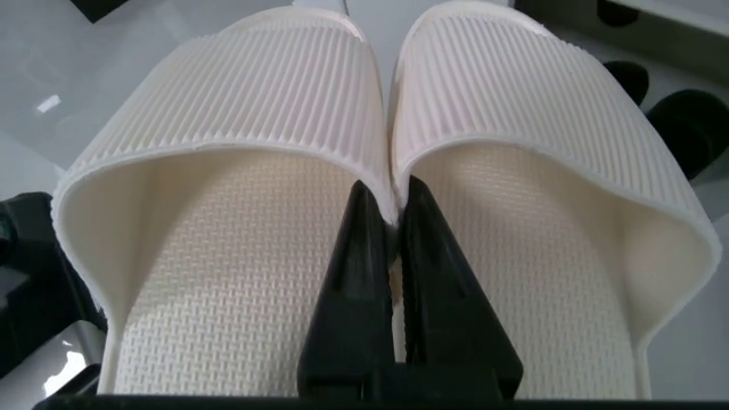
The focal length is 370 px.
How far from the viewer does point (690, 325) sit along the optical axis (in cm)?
41.2

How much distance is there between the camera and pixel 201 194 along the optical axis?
17.0 cm

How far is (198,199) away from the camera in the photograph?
0.559 ft
